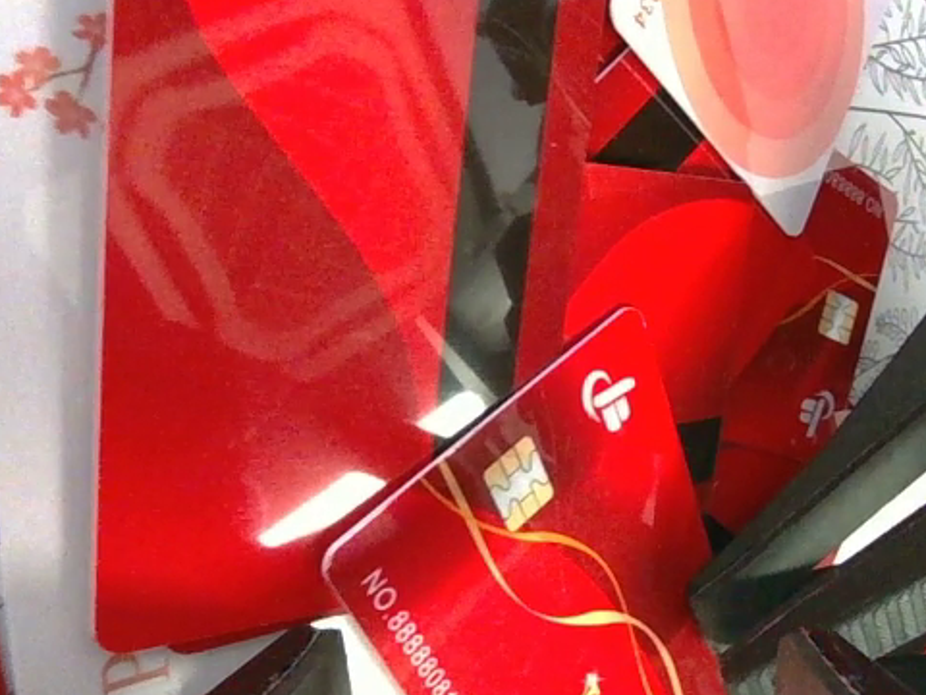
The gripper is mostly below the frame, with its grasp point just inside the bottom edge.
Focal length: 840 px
sideways move needed to align with the red credit card located at 508,574? Report lengths in centimetres. Digits only. Positive means right. Answer: -0.8
State the distance between the gripper fingertips and the white card located at 747,4. Report lengths in centimetres. Digits only. Answer: 9.8
What's the forward offset of the red credit card located at 508,574 from the fingertips along the tool axis? Report lengths in centimetres. Digits only. Answer: 1.7
